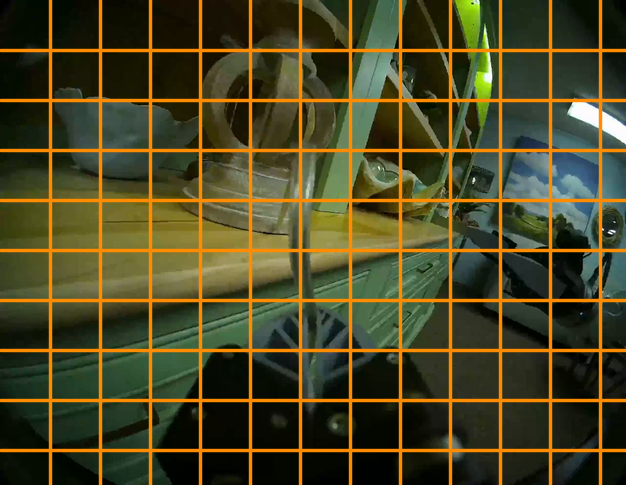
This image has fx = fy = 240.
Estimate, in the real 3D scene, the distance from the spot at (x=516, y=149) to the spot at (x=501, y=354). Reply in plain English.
Taking depth into account, the spot at (x=516, y=149) and the spot at (x=501, y=354) are 107.4 inches apart.
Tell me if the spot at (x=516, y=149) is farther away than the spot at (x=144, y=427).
Yes
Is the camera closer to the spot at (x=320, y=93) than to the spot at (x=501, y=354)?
Yes
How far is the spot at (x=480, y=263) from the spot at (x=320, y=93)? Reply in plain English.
The real-world distance between the spot at (x=480, y=263) and the spot at (x=320, y=93) is approximately 139.7 inches.
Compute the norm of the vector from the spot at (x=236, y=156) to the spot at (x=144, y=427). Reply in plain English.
The actual distance between the spot at (x=236, y=156) and the spot at (x=144, y=427) is close to 9.3 inches.
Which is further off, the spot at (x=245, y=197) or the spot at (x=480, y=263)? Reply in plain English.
Seen from the camera, of the spot at (x=245, y=197) and the spot at (x=480, y=263) the further one is the spot at (x=480, y=263).
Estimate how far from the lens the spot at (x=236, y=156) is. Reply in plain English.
In camera coordinates, the spot at (x=236, y=156) has a depth of 8.8 inches.
